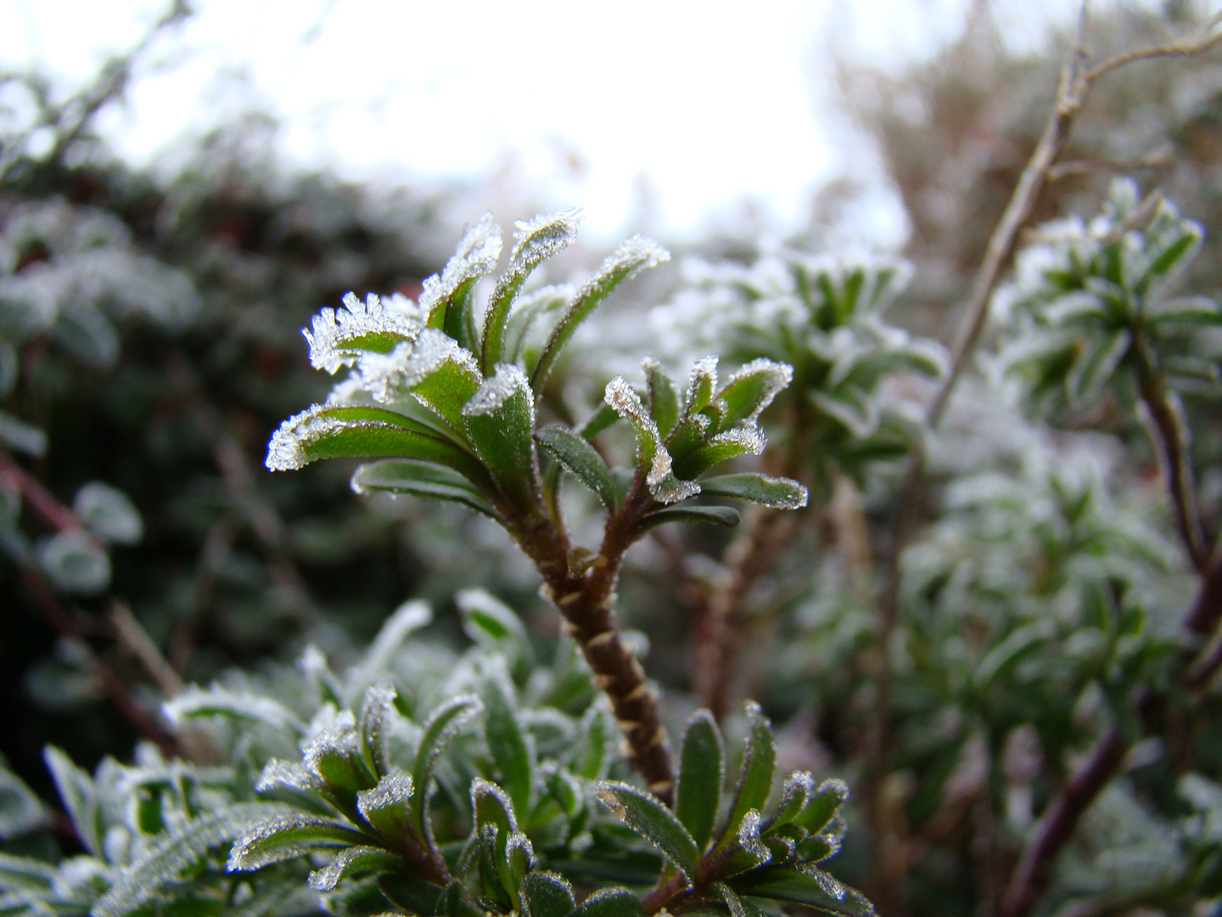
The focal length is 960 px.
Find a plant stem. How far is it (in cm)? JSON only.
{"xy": [604, 632], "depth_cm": 11.3}
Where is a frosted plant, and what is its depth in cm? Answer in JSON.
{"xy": [517, 464], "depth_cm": 10.5}
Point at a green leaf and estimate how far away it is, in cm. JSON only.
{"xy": [361, 439], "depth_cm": 10.4}
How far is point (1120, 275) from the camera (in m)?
0.166
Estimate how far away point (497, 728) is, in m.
0.126
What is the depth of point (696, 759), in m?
0.117
